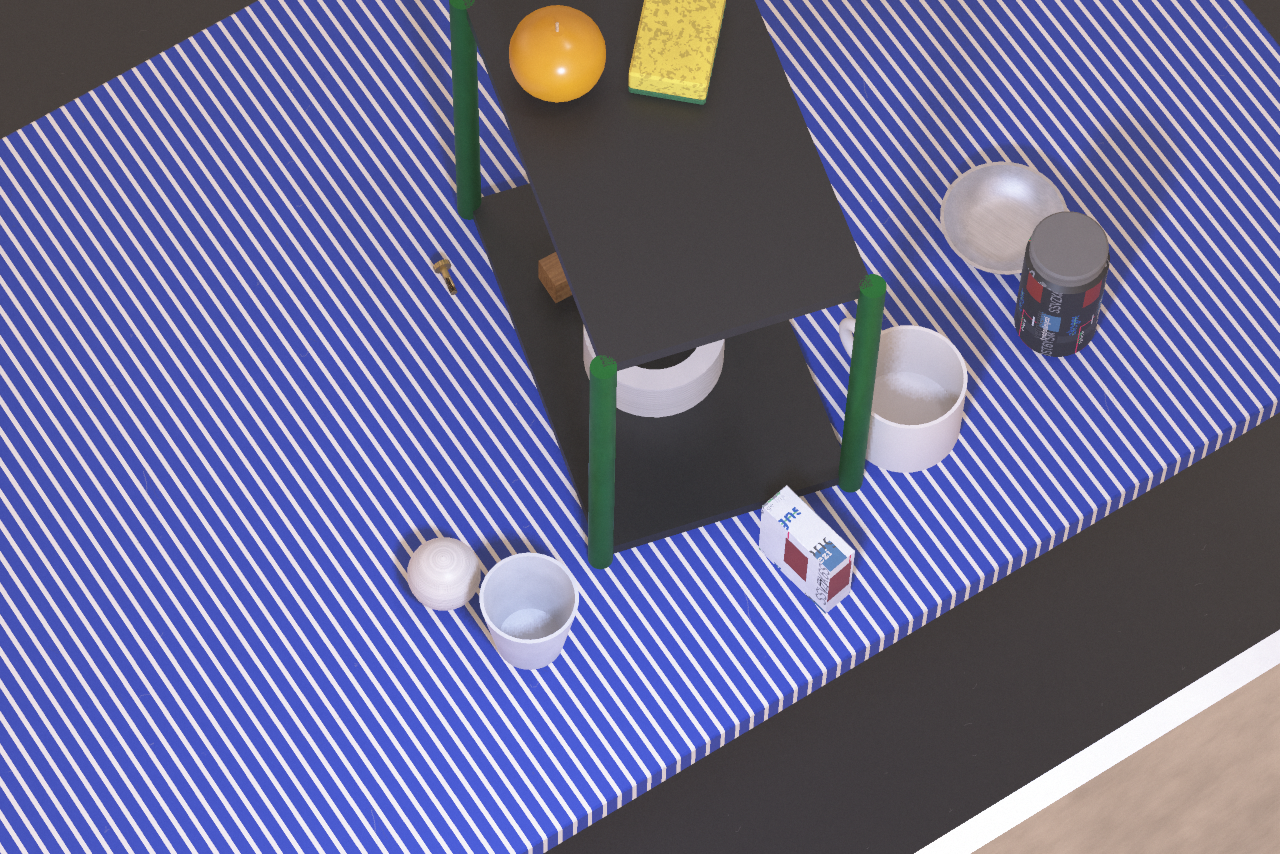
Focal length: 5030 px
Input: distance camera the surface at <734, 514>
Output: 3.93 metres.
Input: Give the depth of the bowl at <997, 214> relative to the camera.
Output: 4.06 metres.
Input: the box at <806, 549> further than 1.8 metres from cam
True or false?
Output: True.
Input: For this image, determine the depth of the bolt at <443, 270>.
Output: 4.02 metres.
Input: Can you tell how far the cup at <529, 608> is from the camera?
Output: 3.90 metres.
Input: Say the depth of the surface at <236, 79>.
Output: 4.11 metres.
Input: How far into the scene is the surface at <1075, 276>, counting from the camera?
Output: 3.89 metres.
